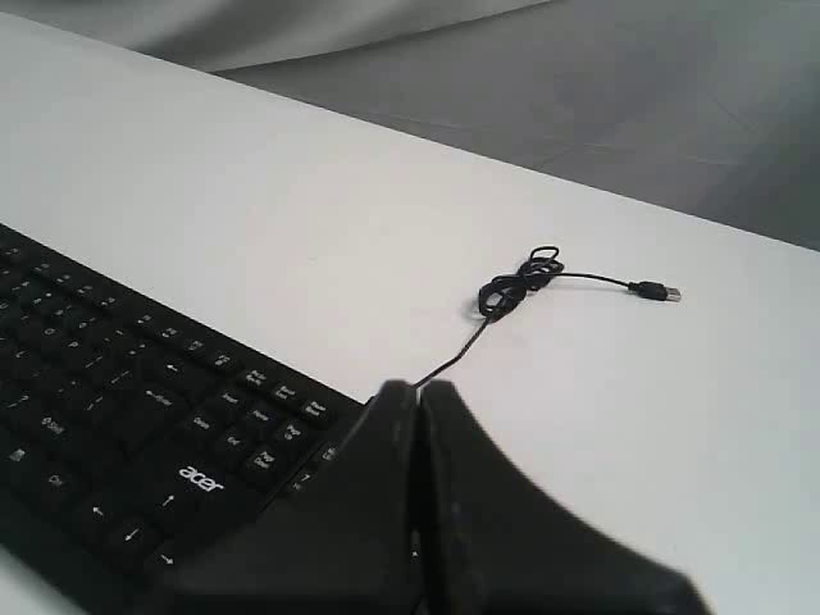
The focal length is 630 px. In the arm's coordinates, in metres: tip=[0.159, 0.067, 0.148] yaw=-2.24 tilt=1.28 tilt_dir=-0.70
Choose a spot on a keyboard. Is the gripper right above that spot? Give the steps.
Keyboard: at (151, 432)
Spot straight below the gripper: below the image
Gap right in the image ~ -0.104 m
Gap up in the image ~ 0.120 m
Image right, in the arm's axes = (cos(yaw), sin(yaw)) = (cos(-2.24), sin(-2.24)) = (-0.620, -0.784)
Image up, in the arm's axes = (-sin(yaw), cos(yaw)) = (0.784, -0.620)
Move = gap right * image right + gap up * image up = -0.104 * (-0.620, -0.784) + 0.120 * (0.784, -0.620) = (0.159, 0.007) m
New position = tip + move = (0.159, 0.067) + (0.159, 0.007) = (0.318, 0.074) m
Length of the move = sqrt(0.159**2 + 0.007**2) = 0.159 m
Lined up (within 0.02 m)? 0.159 >= 0.02, so no
